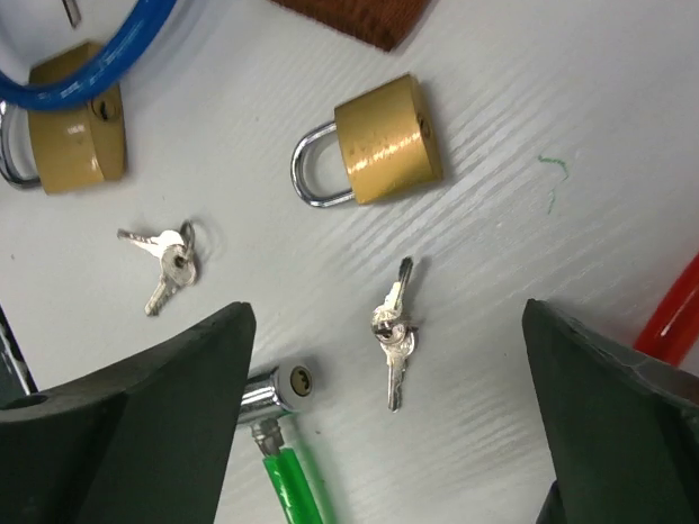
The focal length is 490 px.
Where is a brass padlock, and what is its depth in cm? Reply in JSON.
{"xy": [381, 124], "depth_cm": 15.8}
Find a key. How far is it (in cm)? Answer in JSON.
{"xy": [69, 7], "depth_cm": 24.7}
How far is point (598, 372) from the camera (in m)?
0.10
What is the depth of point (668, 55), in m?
0.13
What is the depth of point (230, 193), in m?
0.21
